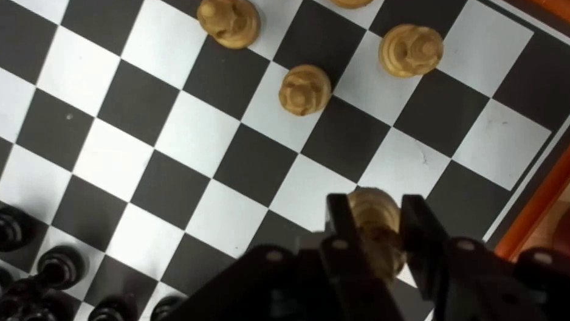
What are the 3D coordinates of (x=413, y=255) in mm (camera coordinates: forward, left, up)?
(151, -44, -32)

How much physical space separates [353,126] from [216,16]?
10.2 centimetres

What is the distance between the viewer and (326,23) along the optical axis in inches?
9.81

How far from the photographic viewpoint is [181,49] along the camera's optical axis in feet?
0.852

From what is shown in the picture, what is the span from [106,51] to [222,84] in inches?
2.74

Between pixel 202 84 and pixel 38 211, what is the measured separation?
5.28 inches

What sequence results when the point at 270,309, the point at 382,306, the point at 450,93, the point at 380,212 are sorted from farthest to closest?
the point at 450,93, the point at 380,212, the point at 270,309, the point at 382,306

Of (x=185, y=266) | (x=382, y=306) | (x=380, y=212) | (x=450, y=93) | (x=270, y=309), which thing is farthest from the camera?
(x=185, y=266)

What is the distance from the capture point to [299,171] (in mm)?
267

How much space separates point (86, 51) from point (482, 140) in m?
0.235

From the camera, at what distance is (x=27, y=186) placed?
28.3cm

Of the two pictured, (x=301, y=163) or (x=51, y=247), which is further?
(x=51, y=247)

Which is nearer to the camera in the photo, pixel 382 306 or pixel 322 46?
pixel 382 306

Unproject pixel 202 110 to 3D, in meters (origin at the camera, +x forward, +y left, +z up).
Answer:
(0.266, 0.048, 0.030)

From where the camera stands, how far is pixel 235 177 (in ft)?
0.892

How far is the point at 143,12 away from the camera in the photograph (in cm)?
25.8

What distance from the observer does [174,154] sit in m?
0.272

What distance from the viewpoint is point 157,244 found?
0.285m

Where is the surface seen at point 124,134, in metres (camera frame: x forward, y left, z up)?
(0.273, 0.096, 0.016)

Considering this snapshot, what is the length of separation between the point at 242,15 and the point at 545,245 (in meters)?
0.232

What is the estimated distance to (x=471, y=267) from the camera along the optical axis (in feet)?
0.371

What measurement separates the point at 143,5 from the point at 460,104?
0.188 meters

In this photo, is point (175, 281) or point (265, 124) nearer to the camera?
point (265, 124)
